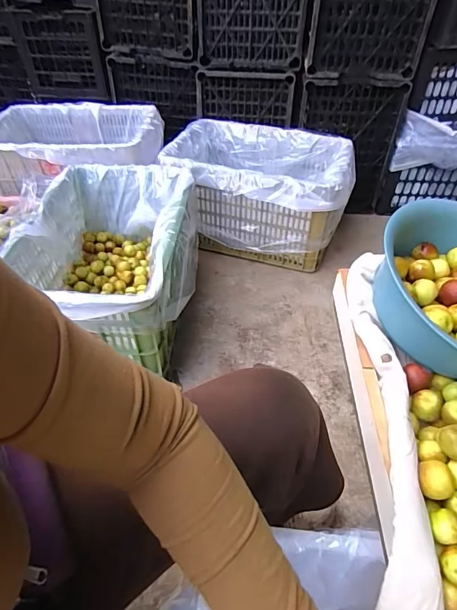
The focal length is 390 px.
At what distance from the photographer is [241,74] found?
4.209 ft

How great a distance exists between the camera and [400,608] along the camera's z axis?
0.33 meters

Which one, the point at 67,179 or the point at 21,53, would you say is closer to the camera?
the point at 67,179

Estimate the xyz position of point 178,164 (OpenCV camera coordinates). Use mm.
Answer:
(-147, -415, 1143)

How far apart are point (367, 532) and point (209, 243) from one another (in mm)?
1023

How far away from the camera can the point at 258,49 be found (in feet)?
4.18

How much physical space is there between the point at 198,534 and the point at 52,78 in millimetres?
1709

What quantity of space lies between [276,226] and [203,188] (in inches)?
9.89

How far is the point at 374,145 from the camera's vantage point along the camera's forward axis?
1.35m

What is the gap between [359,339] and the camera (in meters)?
0.52

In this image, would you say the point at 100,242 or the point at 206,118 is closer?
the point at 100,242

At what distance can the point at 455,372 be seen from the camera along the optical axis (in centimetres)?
48.7

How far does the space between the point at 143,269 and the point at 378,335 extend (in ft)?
2.53

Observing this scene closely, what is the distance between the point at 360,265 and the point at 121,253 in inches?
31.78

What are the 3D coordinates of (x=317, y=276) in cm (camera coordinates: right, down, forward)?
(29.2, -9.4, 127.3)

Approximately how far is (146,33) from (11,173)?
2.250 feet

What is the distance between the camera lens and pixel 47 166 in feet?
3.99

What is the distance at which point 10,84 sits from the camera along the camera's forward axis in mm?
1597

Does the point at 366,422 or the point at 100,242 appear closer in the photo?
the point at 366,422

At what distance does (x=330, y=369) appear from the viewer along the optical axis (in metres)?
1.01

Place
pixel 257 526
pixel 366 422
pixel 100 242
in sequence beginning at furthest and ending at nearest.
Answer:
pixel 100 242, pixel 366 422, pixel 257 526

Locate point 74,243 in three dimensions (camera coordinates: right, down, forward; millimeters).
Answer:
(-449, -180, 1128)

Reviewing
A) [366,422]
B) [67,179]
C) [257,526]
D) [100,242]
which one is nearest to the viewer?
[257,526]
